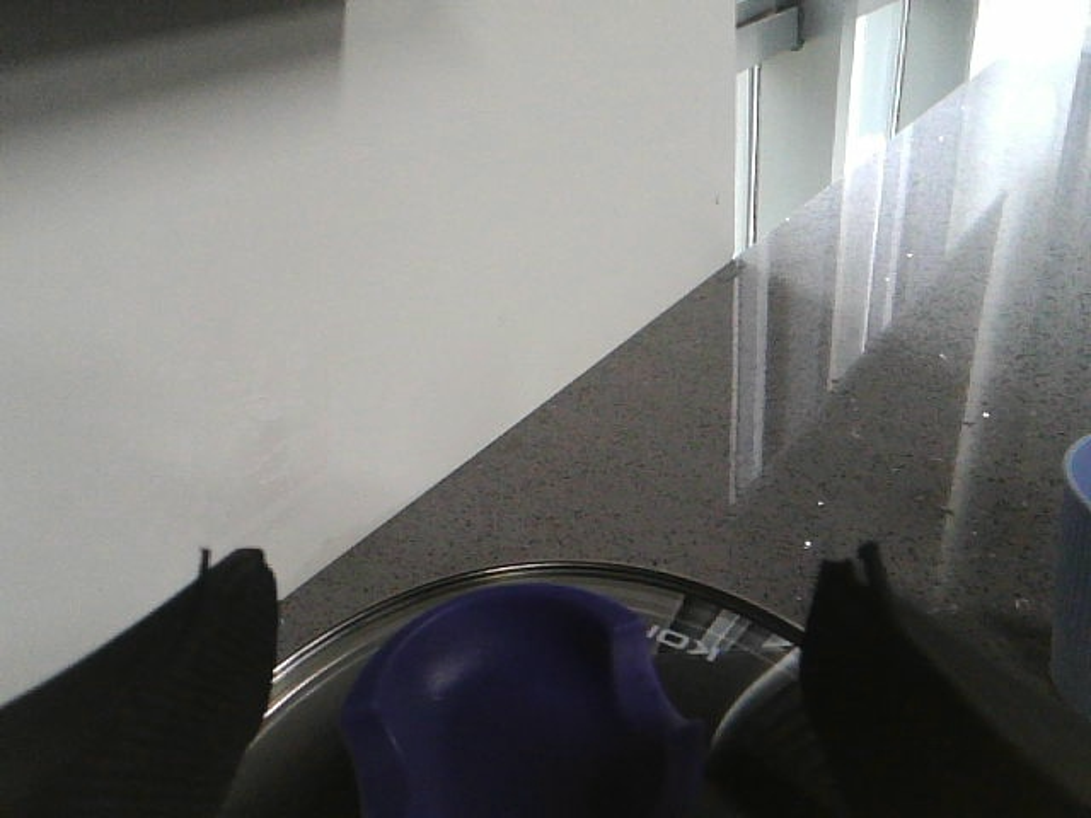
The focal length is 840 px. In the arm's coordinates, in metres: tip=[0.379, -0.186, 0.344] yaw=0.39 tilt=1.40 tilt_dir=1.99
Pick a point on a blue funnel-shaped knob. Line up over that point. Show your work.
Blue funnel-shaped knob: at (517, 702)
Going straight down, the gripper lands at: (576, 776)
Error right in the image: about -0.010 m
Error up in the image: about 0.015 m
Image right, in the arm's axes = (cos(yaw), sin(yaw)) = (cos(0.39), sin(0.39)) = (0.925, 0.380)
Image up, in the arm's axes = (-sin(yaw), cos(yaw)) = (-0.380, 0.925)
Move = error right * image right + error up * image up = -0.010 * (0.925, 0.380) + 0.015 * (-0.380, 0.925) = (-0.015, 0.010) m
Target = tip + move = (0.379, -0.186) + (-0.015, 0.010) = (0.364, -0.176) m
Length of the move = sqrt((-0.015)^2 + 0.010^2) = 0.018 m
Already lined up (within 0.02 m)? 0.018 < 0.02, so yes
